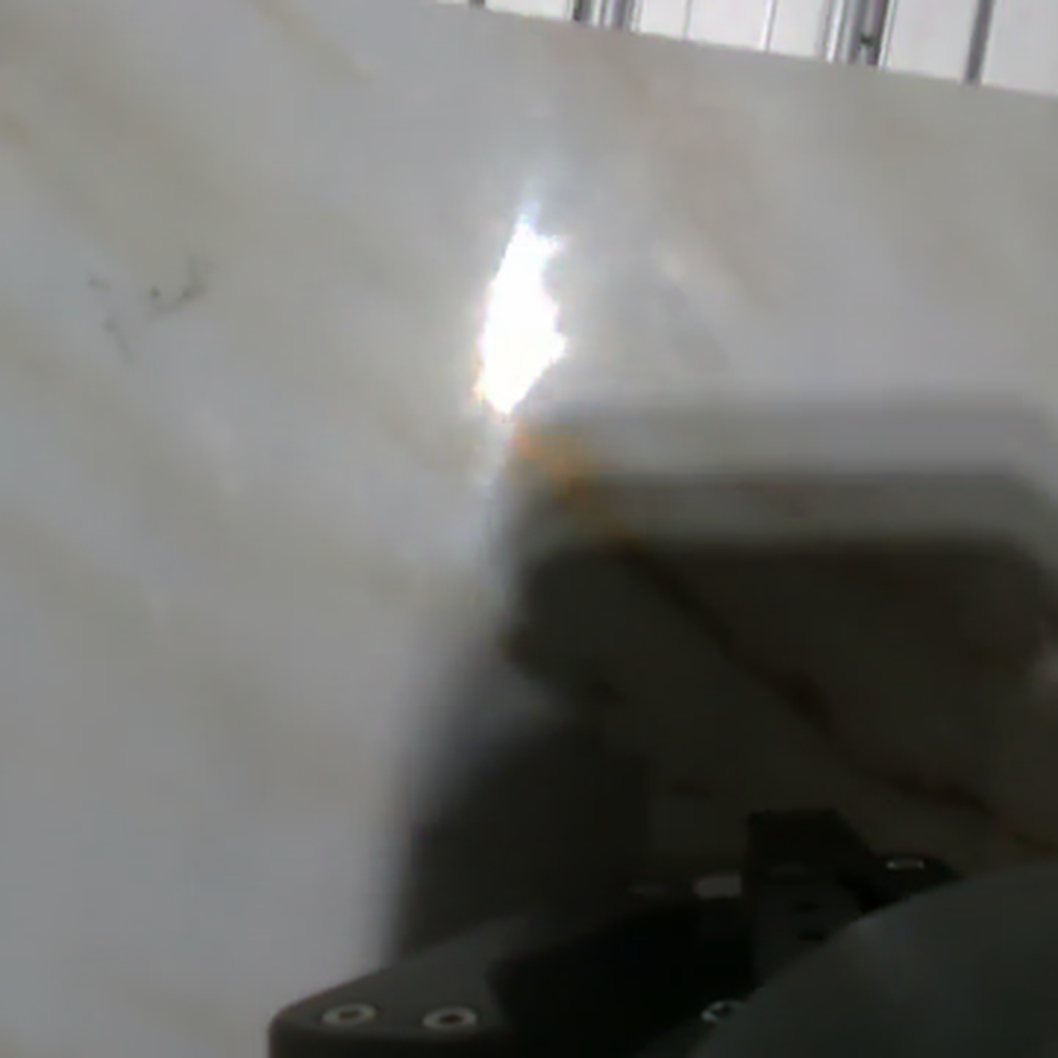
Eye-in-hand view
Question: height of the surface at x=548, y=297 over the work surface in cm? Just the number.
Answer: 0.0

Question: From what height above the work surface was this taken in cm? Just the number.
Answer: 24.3

